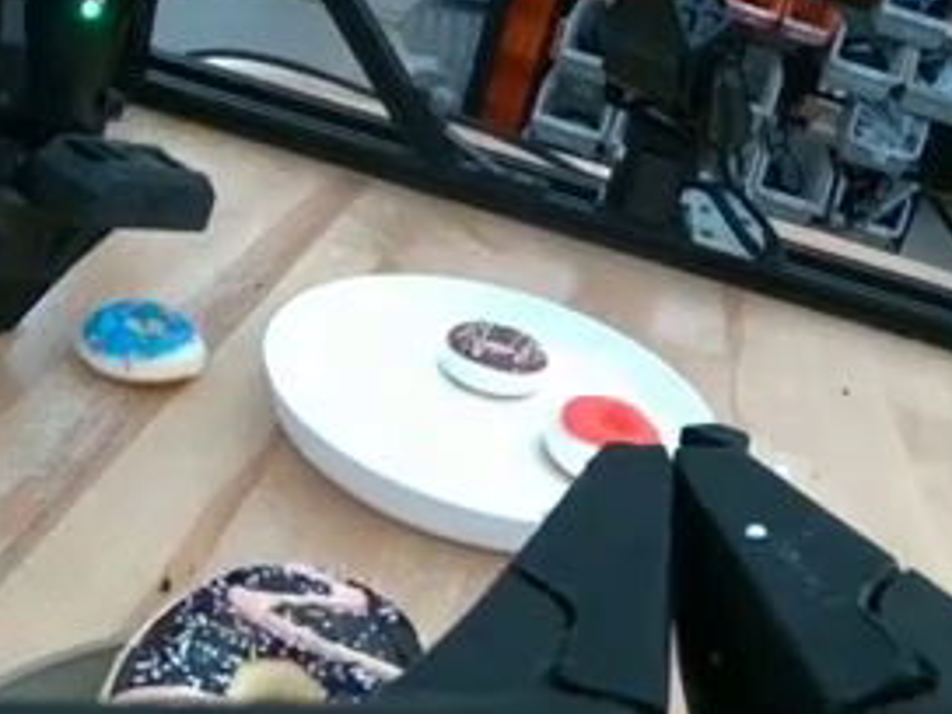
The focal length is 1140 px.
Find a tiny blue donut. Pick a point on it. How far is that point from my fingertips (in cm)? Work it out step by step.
Where the fingertips would meet: pixel (665, 469), depth ≈ 10.9 cm
Tiny blue donut: pixel (145, 341), depth ≈ 44.5 cm
Ahead = object depth - fingertip depth = 44.5 - 10.9 = 33.6 cm
Right of the fingertips ≈ -17.2 cm
Down from the fingertips ≈ 0.7 cm
Total distance = √(ahead² + right² + down²) = √(33.6² + (-17.2)² + 0.7²) = 37.8 cm
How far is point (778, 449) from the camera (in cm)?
53.1
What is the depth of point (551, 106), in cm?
238.3
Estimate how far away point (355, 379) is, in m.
0.46
